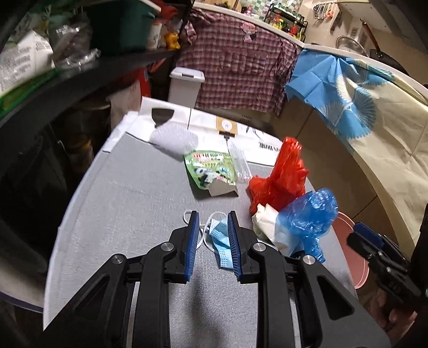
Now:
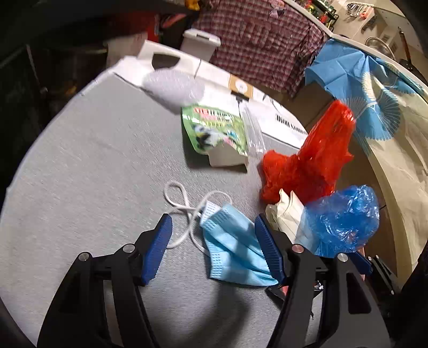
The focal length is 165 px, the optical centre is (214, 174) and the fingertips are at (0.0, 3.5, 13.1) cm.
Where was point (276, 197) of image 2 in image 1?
[256, 209]
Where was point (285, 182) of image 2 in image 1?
[264, 198]
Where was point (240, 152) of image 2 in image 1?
[229, 183]
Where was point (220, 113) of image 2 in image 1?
[212, 154]
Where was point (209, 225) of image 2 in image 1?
[215, 232]
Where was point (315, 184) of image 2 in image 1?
[287, 194]
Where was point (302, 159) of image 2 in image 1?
[274, 179]
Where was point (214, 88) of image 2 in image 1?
[205, 132]
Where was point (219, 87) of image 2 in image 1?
[209, 130]
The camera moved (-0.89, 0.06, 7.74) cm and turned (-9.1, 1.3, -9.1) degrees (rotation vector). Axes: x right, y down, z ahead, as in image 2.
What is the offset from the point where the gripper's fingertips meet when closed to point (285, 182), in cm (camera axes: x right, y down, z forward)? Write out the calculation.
Match in image 1: (264, 198)
Lens distortion: too large to triangulate
Depth by eye: about 15.5 cm
Right of the camera: about 7.2 cm
Down from the camera: about 0.8 cm
From the fingertips = (right, down, depth) - fingertips = (7.2, 0.8, 15.5) - (0.0, 3.5, 13.1) = (7.2, -2.7, 2.4) cm
Between the fingers? no
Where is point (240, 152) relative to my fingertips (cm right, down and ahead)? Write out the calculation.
Match in image 1: (229, 183)
Lens distortion: small
With the camera's turn undone = (229, 183) rotated by (9.1, -1.3, 9.1) degrees = (226, 159)
Disparity in x = 226 - 240 = -14 px
Pixels from centre = 226 - 214 = 12 px
Depth = (focal length * move right - pixels from centre * move ahead) / disparity = (165 * (-0.89) - 12 * 7.74) / (-14) = (-146.85 - 92.88) / (-14) = -239.73 / (-14) = 17.1 cm
Right of the camera = (x - centre x) * depth / focal length = (240 - 214) * 17.1 / 165 = 2.7 cm
Down from the camera = (y - centre y) * depth / focal length = (152 - 174) * 17.1 / 165 = -2.3 cm
From the fingertips = (right, down, depth) - fingertips = (2.7, -2.3, 17.1) - (0.0, 3.5, 13.1) = (2.7, -5.8, 4.0) cm
Between the fingers? no
